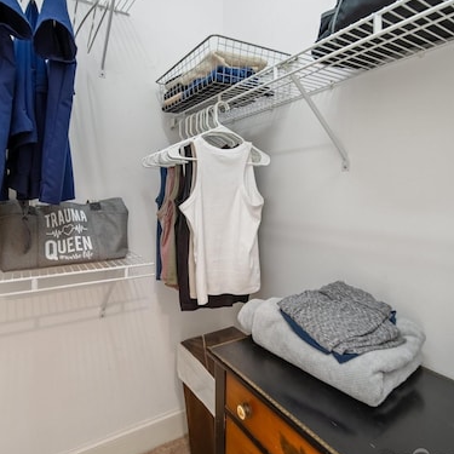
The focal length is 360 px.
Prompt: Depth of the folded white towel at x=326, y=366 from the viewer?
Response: It's about 82.7 cm away.

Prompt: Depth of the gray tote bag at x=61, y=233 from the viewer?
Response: It's about 123.0 cm away.

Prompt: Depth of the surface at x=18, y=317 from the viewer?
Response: It's about 129.2 cm away.

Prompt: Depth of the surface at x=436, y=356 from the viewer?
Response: It's about 92.5 cm away.

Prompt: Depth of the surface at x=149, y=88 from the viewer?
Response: It's about 151.8 cm away.

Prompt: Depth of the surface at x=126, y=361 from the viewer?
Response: It's about 149.8 cm away.

